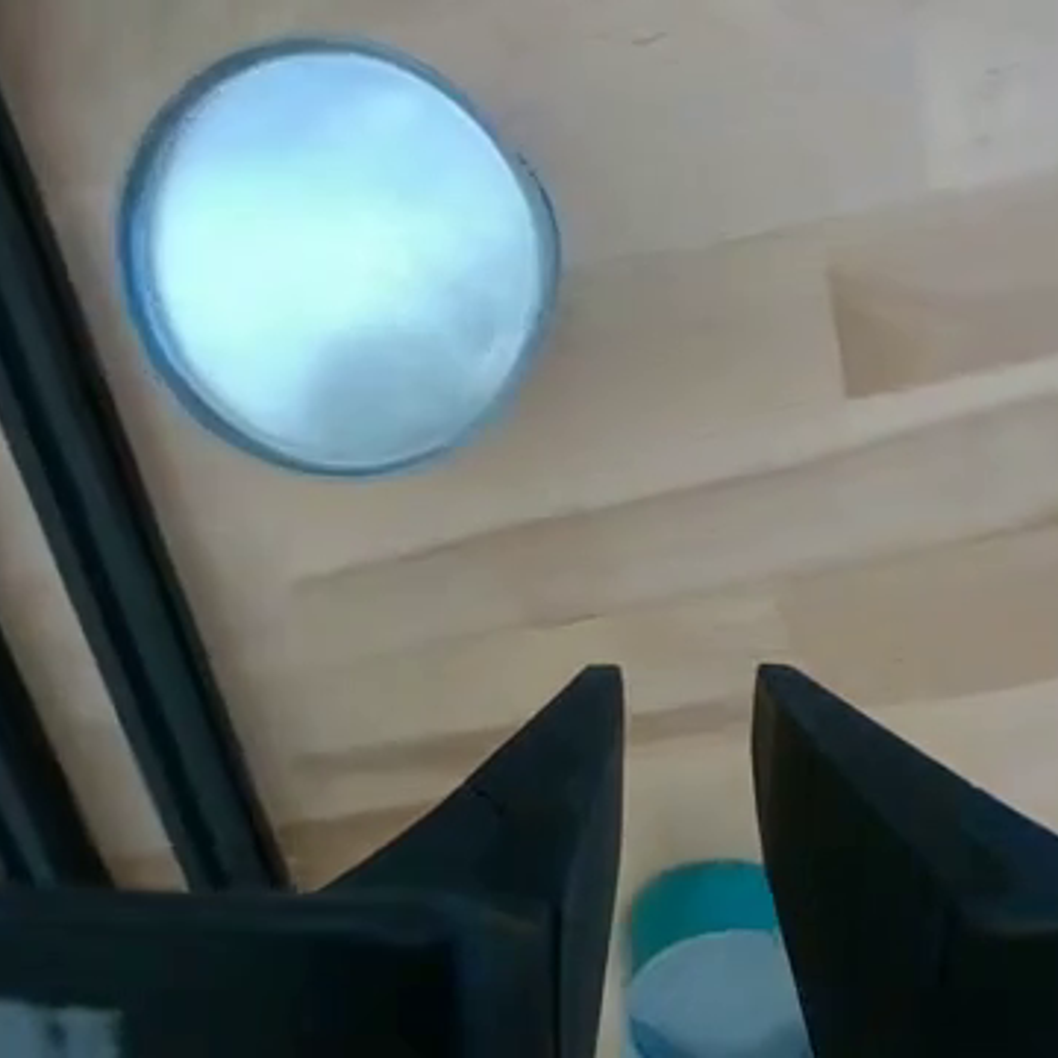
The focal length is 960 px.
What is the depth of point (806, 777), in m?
0.084
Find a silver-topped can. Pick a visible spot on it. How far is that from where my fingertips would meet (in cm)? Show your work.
Where the fingertips would meet: at (681, 705), depth ≈ 11.0 cm
Silver-topped can: at (342, 257), depth ≈ 15.0 cm
Forward = object depth - fingertip depth = 15.0 - 11.0 = 4.0 cm
Right of the fingertips ≈ -5.0 cm
Down from the fingertips ≈ -6.4 cm
Distance = sqrt(forward^2 + right^2 + down^2) = sqrt(4.0^2 + (-5.0)^2 + (-6.4)^2) = 9.1 cm
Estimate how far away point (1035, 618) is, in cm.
27.5
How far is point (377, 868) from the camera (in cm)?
6.3
